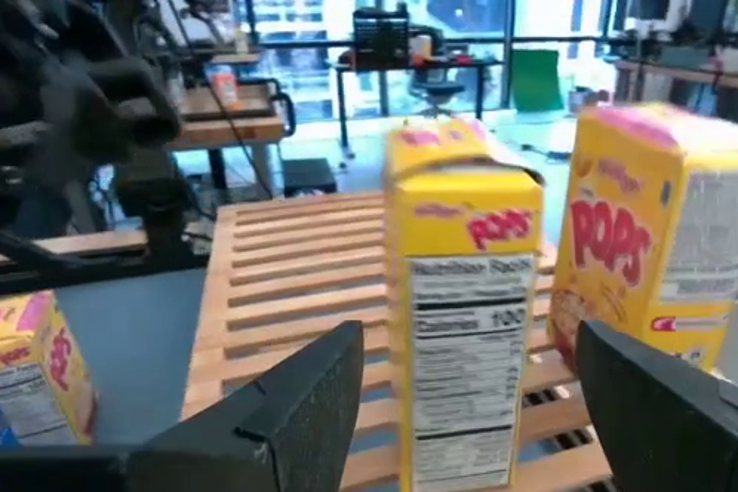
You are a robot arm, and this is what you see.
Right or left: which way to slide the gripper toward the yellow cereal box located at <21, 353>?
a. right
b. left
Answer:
b
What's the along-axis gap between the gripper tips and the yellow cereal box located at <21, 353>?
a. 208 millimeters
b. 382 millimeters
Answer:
a
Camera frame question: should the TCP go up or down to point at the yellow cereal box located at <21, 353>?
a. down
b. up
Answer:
a
